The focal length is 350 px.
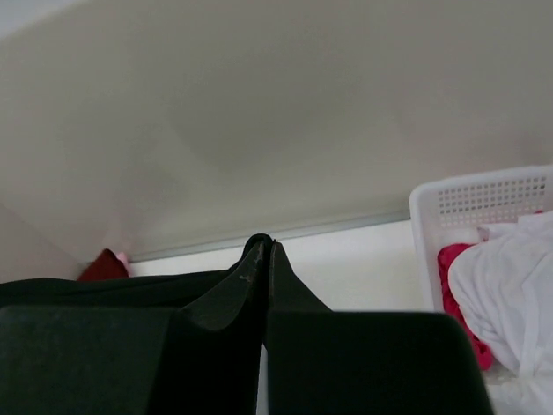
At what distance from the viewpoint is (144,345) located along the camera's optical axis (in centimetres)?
3.2

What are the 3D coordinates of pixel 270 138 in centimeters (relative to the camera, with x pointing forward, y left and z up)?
(62.6, 1.0, 12.4)

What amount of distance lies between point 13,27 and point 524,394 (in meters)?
0.827

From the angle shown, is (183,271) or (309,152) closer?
(309,152)

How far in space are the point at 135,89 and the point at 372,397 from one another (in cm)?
62.8

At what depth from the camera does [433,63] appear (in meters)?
0.501

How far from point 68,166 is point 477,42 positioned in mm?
770

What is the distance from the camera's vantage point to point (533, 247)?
0.501 meters

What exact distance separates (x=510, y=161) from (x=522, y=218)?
0.418 ft

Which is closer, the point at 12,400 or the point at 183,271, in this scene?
the point at 12,400

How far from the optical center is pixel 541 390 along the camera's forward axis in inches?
14.52

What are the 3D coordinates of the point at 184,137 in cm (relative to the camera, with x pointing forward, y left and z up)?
(63.7, 16.9, 12.9)

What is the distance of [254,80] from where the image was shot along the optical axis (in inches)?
21.35

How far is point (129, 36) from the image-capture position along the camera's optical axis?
50.6 centimetres

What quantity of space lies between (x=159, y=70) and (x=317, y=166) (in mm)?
322

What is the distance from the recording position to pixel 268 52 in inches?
19.98

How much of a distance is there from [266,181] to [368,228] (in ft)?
0.771

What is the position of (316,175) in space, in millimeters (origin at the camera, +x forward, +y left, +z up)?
(687, -80, 63)

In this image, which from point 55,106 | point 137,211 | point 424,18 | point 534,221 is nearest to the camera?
point 424,18

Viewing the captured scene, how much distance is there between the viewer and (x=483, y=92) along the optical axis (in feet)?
1.729

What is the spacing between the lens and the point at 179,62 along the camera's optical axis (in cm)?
53.0

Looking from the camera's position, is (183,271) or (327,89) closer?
(327,89)

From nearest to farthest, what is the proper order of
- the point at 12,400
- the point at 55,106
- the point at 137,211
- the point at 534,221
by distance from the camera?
the point at 12,400 → the point at 534,221 → the point at 55,106 → the point at 137,211
